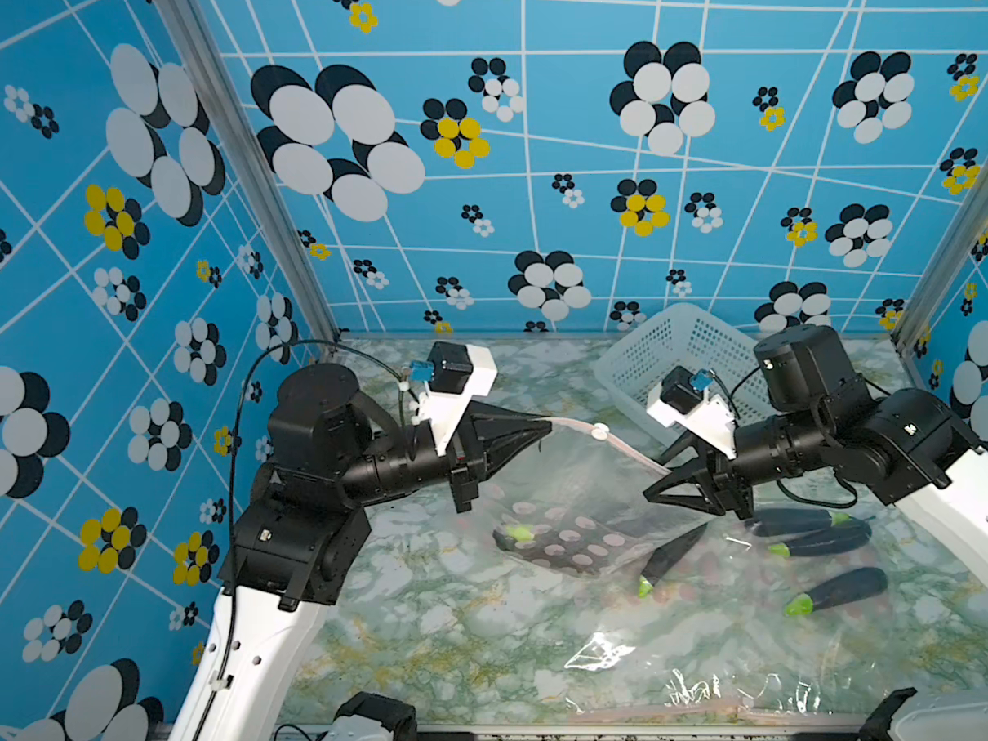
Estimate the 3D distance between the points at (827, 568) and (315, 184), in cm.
102.8
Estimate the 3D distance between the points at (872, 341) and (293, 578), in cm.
116.1
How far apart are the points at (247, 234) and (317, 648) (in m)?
0.656
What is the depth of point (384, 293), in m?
1.195
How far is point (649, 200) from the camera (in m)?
1.044
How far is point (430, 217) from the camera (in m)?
1.064
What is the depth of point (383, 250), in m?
1.110
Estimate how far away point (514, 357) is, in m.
1.198
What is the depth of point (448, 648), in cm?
84.8
